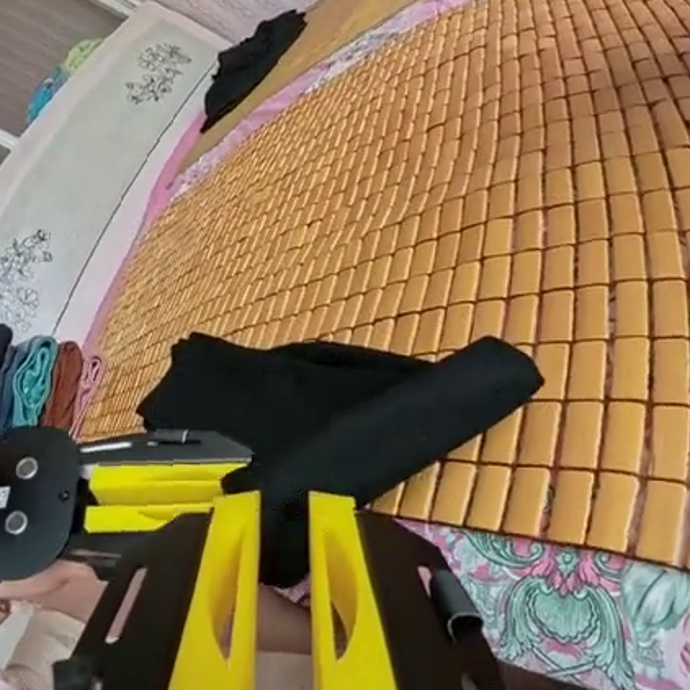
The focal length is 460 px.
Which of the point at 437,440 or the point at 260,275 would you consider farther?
the point at 260,275

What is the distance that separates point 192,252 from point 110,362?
14.47 inches

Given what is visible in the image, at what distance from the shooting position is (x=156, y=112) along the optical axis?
1.816 meters

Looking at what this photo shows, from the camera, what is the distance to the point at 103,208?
163.4 centimetres

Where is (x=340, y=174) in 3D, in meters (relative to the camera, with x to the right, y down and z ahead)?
(-0.001, -0.259, 0.695)

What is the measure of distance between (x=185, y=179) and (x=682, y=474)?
166.2 cm

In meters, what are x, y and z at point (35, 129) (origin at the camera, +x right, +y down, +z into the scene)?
(-1.123, -0.931, 1.497)

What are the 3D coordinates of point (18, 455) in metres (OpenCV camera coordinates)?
(-0.164, 0.045, 0.190)

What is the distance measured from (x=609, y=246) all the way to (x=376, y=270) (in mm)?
234

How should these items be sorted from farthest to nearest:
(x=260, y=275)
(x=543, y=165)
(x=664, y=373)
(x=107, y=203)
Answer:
(x=107, y=203) → (x=260, y=275) → (x=543, y=165) → (x=664, y=373)

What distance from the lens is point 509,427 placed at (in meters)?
0.294

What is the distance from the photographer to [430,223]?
1.530ft

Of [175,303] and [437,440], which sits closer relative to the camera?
[437,440]

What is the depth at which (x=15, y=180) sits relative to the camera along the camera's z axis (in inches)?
56.40

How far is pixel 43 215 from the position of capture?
4.865ft

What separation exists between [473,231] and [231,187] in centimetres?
77.5

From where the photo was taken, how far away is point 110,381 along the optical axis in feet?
3.309

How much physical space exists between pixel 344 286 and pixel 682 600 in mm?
426

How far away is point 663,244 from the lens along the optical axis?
28.8 centimetres

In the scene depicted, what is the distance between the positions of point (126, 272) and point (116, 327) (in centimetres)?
34.7

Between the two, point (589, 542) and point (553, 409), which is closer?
point (589, 542)

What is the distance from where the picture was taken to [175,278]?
994mm

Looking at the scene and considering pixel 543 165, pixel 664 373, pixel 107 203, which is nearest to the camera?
pixel 664 373
